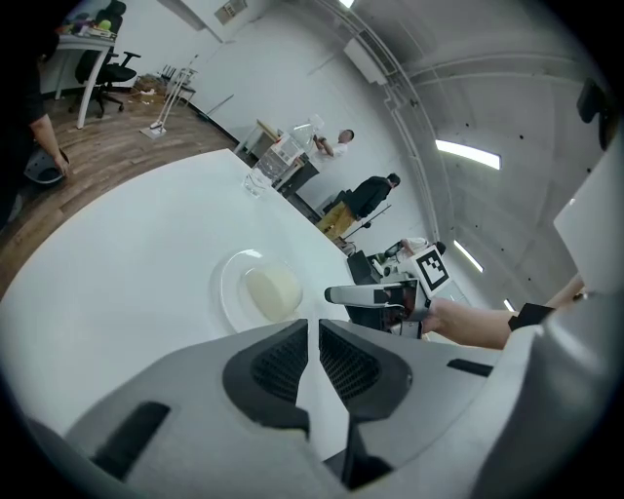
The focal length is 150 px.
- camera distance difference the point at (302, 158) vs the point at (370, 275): 1.65 meters.
